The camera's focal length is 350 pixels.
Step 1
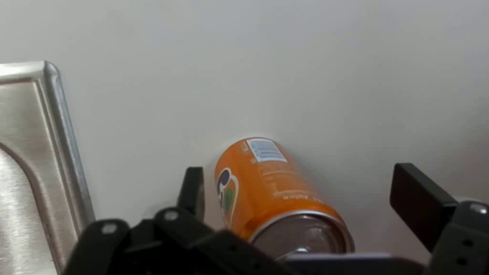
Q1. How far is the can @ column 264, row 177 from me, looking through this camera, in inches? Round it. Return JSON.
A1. {"estimate_in": 7}

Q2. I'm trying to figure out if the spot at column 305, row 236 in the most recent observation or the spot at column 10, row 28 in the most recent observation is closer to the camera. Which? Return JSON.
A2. {"estimate": "spot at column 305, row 236 in the most recent observation"}

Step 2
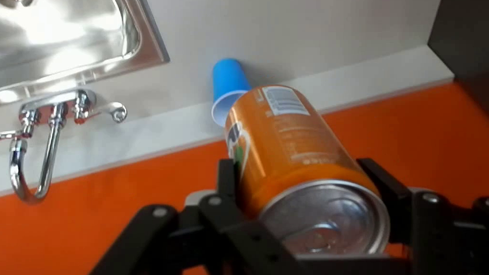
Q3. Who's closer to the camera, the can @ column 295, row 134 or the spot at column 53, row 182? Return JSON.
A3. {"estimate": "can @ column 295, row 134"}

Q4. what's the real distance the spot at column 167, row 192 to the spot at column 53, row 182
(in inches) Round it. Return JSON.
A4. {"estimate_in": 10}

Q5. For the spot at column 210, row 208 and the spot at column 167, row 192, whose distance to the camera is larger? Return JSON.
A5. {"estimate": "spot at column 167, row 192"}

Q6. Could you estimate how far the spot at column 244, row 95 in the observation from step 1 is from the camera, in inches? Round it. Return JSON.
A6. {"estimate_in": 9}

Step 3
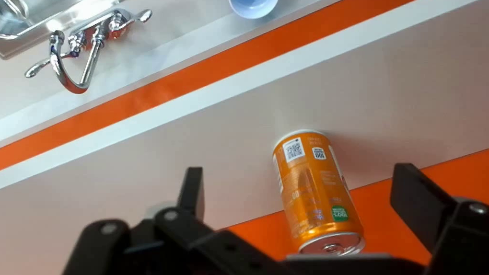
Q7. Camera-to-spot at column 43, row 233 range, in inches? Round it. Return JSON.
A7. {"estimate_in": 16}

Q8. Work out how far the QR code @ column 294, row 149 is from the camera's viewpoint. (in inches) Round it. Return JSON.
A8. {"estimate_in": 13}

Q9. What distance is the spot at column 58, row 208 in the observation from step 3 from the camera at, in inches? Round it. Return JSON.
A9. {"estimate_in": 14}

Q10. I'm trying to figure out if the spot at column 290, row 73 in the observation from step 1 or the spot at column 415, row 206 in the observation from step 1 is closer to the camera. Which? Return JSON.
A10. {"estimate": "spot at column 415, row 206 in the observation from step 1"}

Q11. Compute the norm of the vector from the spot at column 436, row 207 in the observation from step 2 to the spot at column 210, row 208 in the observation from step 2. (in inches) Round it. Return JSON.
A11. {"estimate_in": 3}

